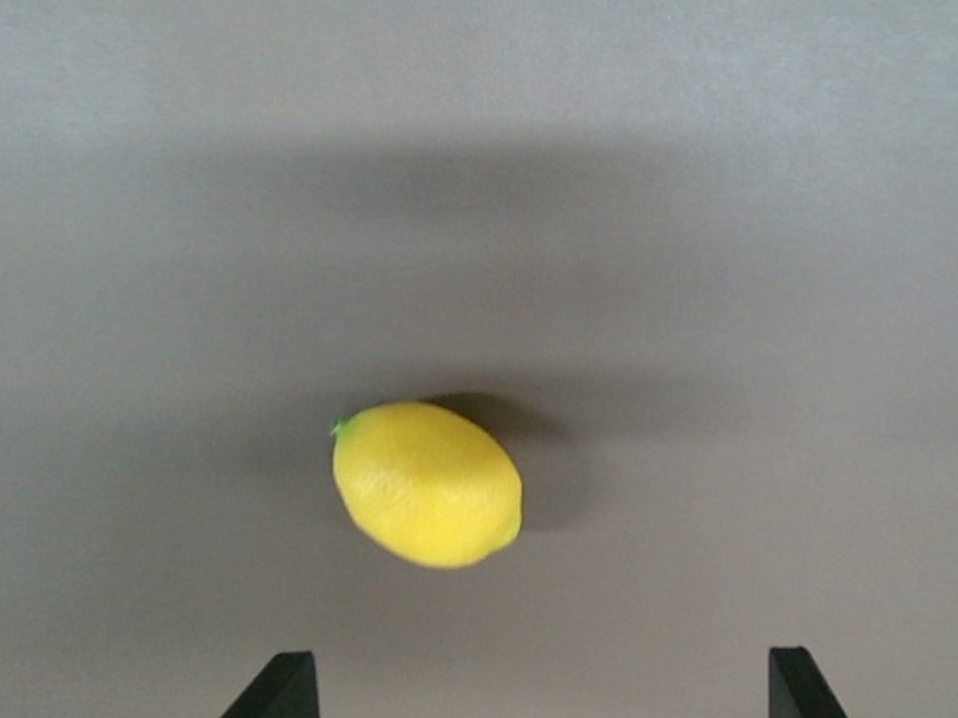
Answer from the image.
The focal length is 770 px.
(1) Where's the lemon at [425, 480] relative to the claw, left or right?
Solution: left
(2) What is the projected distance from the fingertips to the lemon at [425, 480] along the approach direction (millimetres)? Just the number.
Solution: 150
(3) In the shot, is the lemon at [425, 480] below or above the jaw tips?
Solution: above
